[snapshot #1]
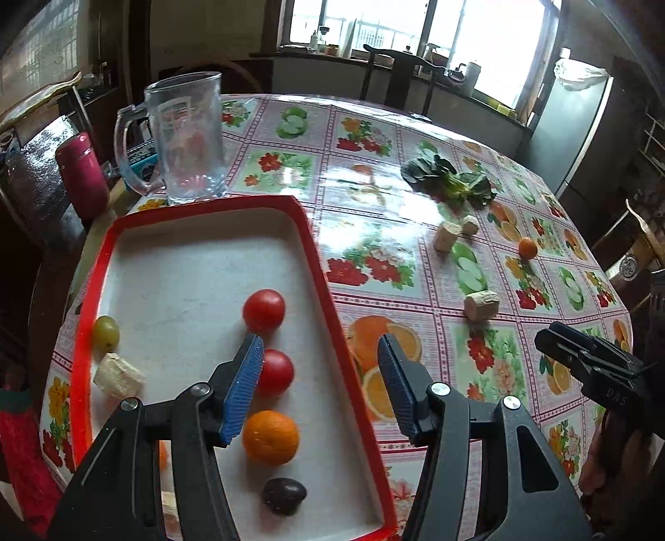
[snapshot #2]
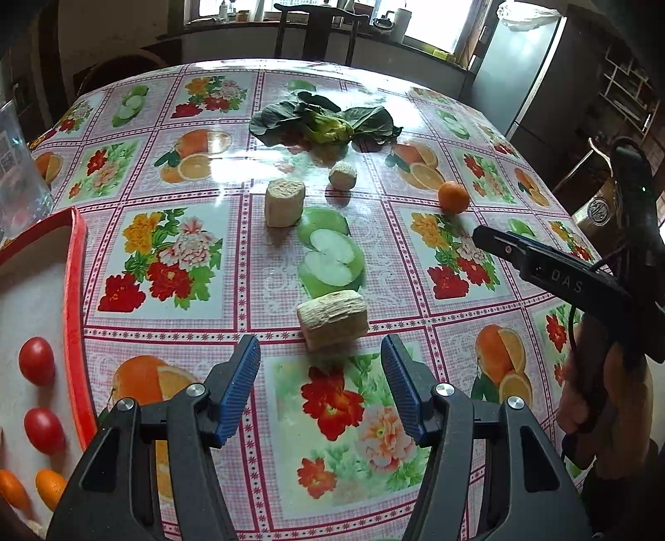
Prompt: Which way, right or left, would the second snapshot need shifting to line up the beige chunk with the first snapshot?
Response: right

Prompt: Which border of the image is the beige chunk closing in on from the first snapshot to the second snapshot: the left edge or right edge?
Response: left edge

